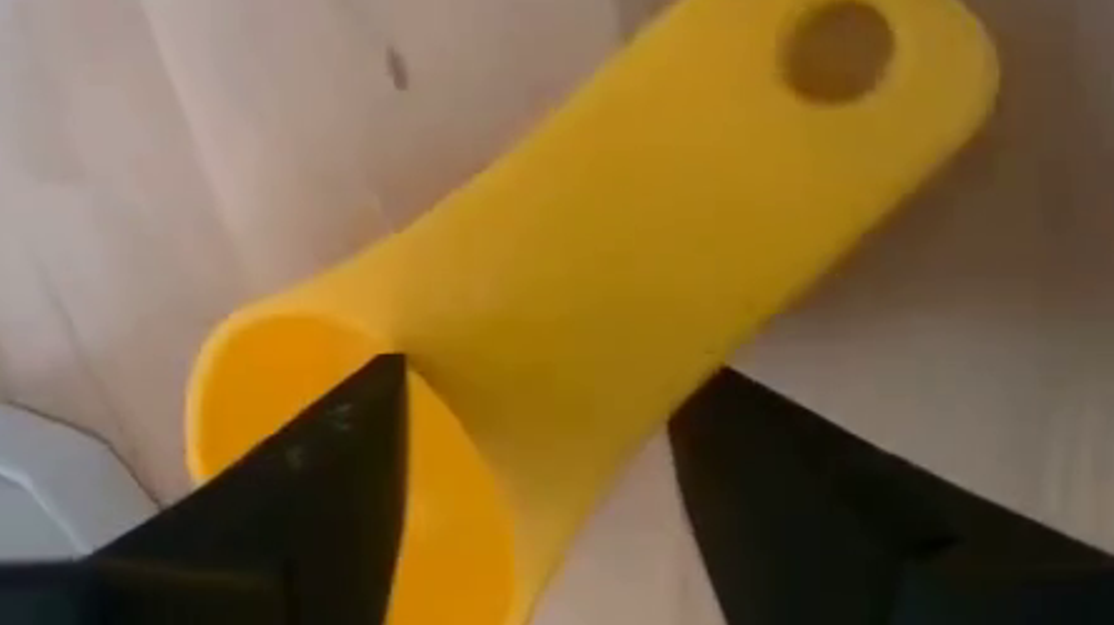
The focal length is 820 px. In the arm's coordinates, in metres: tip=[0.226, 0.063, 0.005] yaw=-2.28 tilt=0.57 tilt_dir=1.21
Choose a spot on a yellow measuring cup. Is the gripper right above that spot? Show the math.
Yellow measuring cup: pixel (625, 269)
Where the gripper would land: (556, 392)
Offset right in the image ≈ 0.010 m
Offset up in the image ≈ 0.025 m
Image right, in the arm's axes = (cos(yaw), sin(yaw)) = (cos(-2.28), sin(-2.28)) = (-0.651, -0.759)
Image up, in the arm's axes = (-sin(yaw), cos(yaw)) = (0.759, -0.651)
Move = offset right · image right + offset up · image up = 0.010 · (-0.651, -0.759) + 0.025 · (0.759, -0.651) = (0.012, -0.024) m
Target = tip + move = (0.226, 0.063) + (0.012, -0.024) = (0.238, 0.039) m
Length of the move = √(0.012² + (-0.024)²) = 0.027 m
Lined up (within 0.02 m)? 0.027 ≥ 0.02, so no
